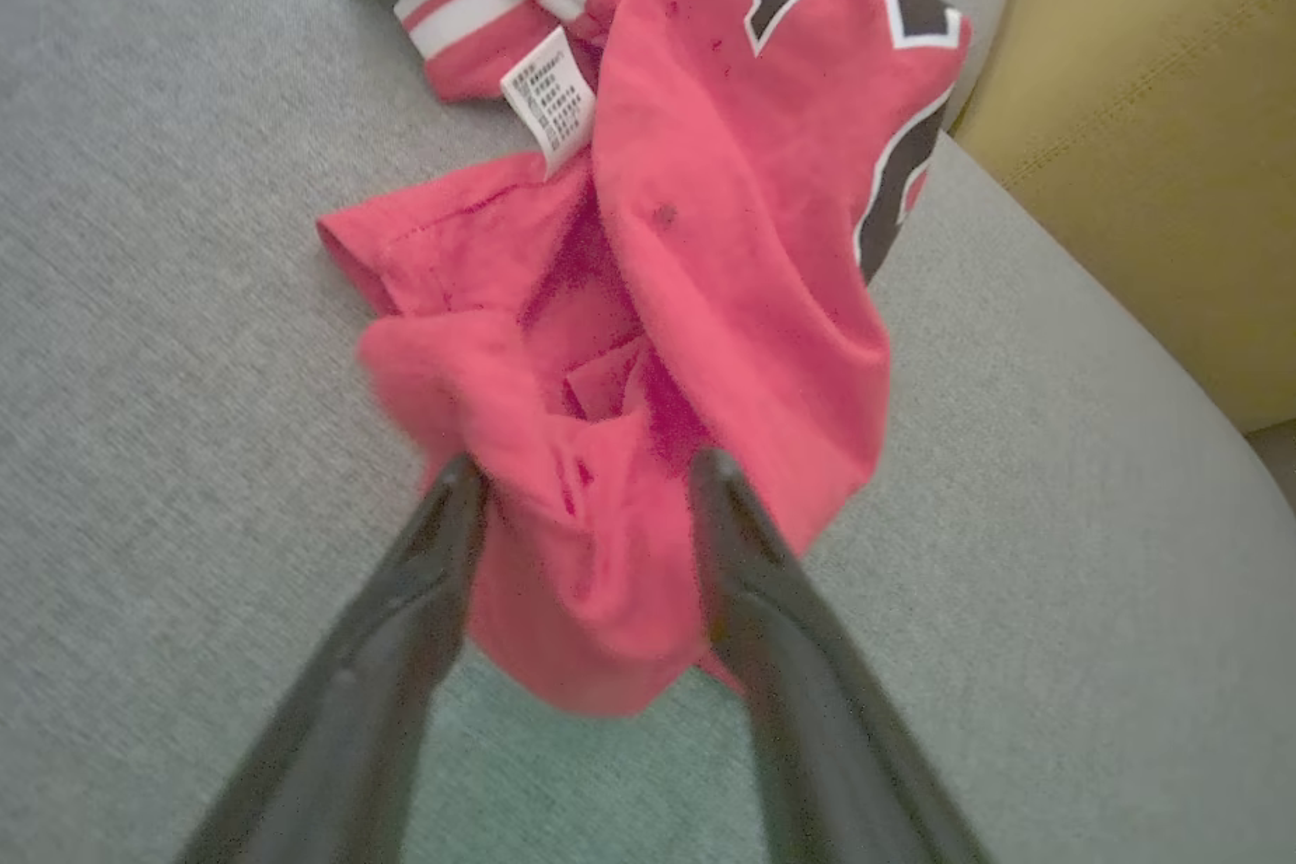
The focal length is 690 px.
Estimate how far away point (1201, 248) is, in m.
0.426
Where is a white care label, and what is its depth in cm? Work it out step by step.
Position in the image: (551, 94)
Opposite edges: (521, 120), (586, 81)
Size in the image = sqrt((586 - 521)^2 + (120 - 81)^2) = 76 px
Actual size: about 2.1 cm
Depth = focal length * actual size / size in the image = 690 * 2.1 / 76 = 19.1 cm
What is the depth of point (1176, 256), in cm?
43.6
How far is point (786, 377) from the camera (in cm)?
15.4
